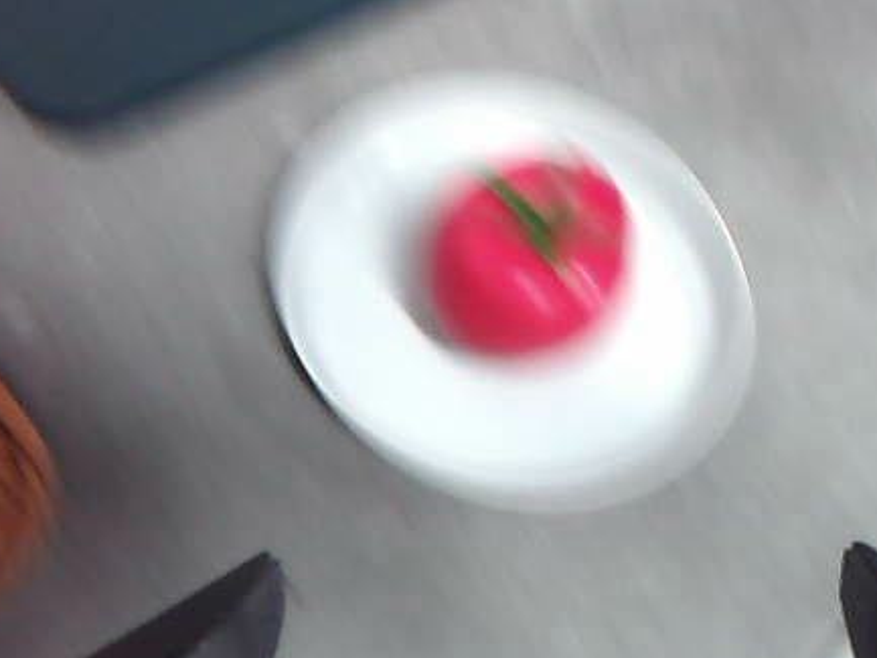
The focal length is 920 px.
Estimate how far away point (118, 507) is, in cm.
29.6
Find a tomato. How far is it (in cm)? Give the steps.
Location: (531, 235)
Edges: (430, 256), (624, 256)
Apparent size = 624 - 430 = 194 px
Physical size: about 7.2 cm
Depth = focal length * physical size / apparent size = 920 * 7.2 / 194 = 34.1 cm
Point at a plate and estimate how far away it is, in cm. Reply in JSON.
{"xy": [584, 424], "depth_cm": 35.1}
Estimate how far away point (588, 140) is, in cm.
40.6
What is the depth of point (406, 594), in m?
0.308
